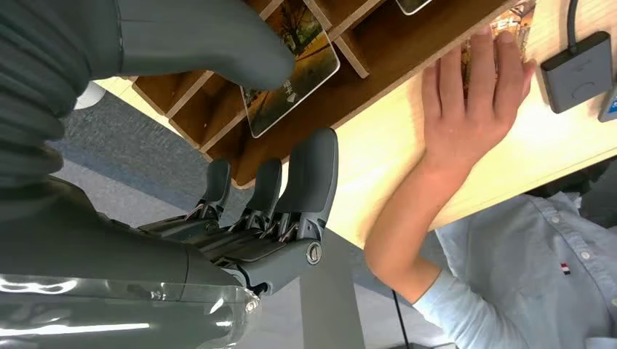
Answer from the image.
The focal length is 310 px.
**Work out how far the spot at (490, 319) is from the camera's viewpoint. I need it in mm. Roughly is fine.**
Around 463 mm.

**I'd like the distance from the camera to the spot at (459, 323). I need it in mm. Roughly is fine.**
Around 454 mm.

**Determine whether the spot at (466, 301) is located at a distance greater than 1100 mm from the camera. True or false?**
False.

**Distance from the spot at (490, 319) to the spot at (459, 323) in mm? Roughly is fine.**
Around 51 mm.

